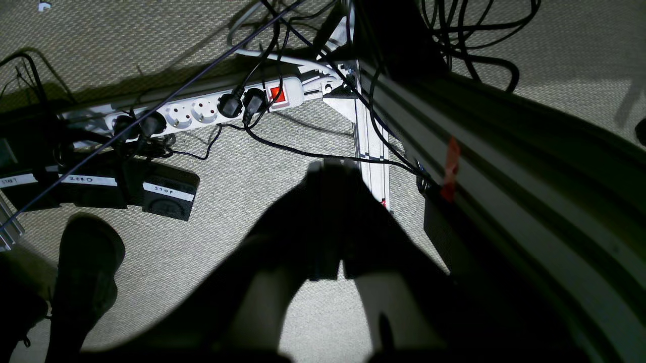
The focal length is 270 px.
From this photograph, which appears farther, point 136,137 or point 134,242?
point 134,242

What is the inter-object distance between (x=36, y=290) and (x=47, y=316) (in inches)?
3.09

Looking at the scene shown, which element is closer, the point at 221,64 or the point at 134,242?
the point at 221,64

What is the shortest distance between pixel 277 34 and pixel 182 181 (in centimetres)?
36.9

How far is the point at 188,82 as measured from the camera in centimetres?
50.1

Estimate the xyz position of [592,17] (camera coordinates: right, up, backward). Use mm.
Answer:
(541, 343, -549)

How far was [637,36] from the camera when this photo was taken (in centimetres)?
57.4

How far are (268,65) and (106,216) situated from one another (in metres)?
0.539

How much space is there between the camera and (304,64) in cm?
48.6

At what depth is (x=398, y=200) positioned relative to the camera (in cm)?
73.8

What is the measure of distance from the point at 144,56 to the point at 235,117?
0.680ft

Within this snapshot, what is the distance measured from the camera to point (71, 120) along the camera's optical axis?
0.497 metres

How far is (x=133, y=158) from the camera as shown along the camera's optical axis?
55.7 cm

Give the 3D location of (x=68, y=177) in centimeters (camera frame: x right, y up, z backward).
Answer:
(-51.8, 1.4, -54.1)

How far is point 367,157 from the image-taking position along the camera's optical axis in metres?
0.639

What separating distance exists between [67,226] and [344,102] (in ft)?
2.301

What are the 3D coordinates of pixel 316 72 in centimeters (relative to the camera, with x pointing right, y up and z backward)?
(-2.2, 20.2, -49.6)

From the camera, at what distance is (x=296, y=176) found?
667 millimetres

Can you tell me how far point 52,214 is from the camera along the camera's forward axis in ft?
2.017

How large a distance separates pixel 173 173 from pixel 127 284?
0.431 m
